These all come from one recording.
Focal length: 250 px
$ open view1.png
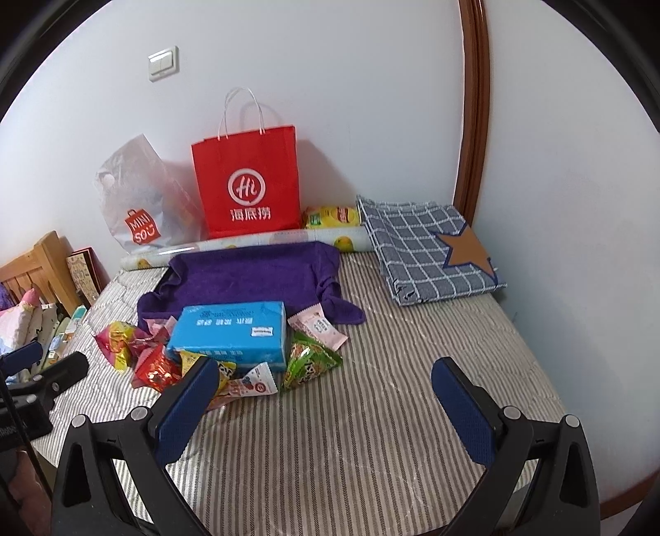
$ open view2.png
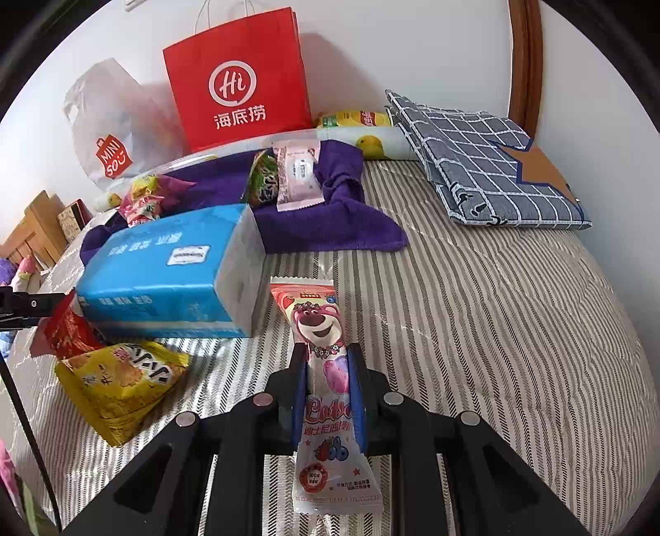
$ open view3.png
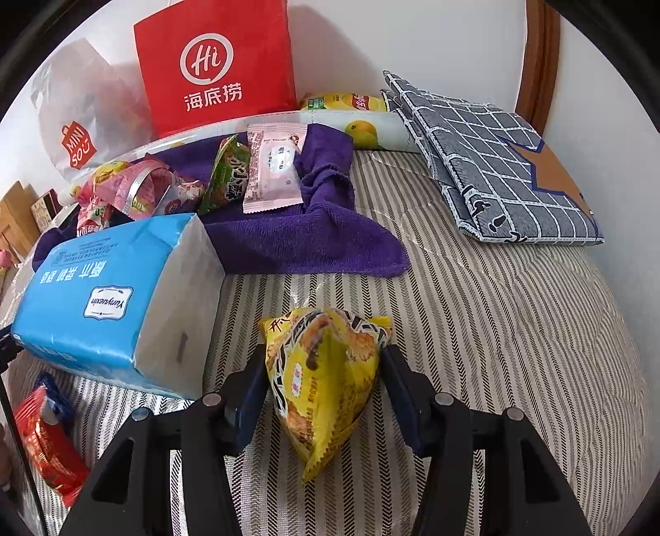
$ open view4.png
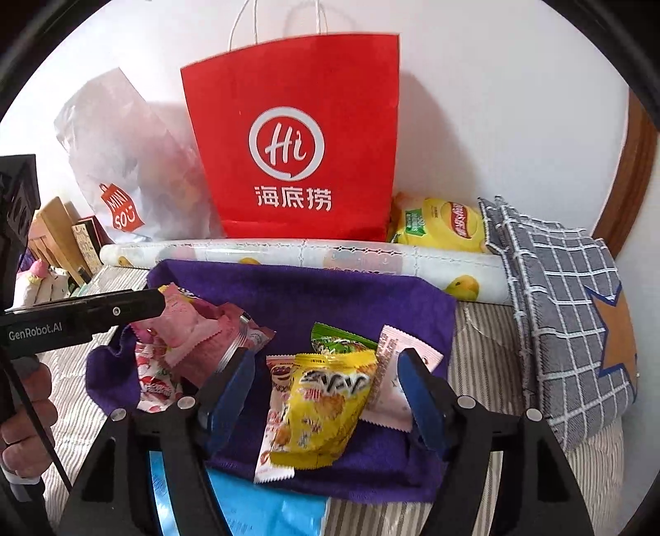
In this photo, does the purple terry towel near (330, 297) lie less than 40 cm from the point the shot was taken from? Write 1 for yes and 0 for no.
1

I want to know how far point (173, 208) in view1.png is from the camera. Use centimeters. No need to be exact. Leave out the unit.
50

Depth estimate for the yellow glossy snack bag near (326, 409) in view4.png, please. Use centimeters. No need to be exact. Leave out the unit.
14

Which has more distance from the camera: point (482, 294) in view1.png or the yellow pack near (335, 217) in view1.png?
yellow pack near (335, 217) in view1.png

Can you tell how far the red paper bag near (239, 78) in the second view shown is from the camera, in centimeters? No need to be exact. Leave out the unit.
28

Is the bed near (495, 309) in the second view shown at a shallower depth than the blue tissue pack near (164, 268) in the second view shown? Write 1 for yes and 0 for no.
0

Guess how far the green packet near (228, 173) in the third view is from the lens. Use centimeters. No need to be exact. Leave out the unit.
18

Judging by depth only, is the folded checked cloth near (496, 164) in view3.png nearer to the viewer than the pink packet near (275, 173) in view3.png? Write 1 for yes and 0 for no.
0

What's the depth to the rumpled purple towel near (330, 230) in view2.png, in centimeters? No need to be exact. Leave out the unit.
20

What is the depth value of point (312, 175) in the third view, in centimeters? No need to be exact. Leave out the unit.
17

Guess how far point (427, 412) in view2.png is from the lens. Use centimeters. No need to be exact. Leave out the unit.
7

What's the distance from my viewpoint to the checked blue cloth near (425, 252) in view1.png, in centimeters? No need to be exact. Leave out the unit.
50

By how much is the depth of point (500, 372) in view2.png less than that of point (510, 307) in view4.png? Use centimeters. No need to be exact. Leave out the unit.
14

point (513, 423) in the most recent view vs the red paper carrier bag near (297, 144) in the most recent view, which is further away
red paper carrier bag near (297, 144) in the most recent view

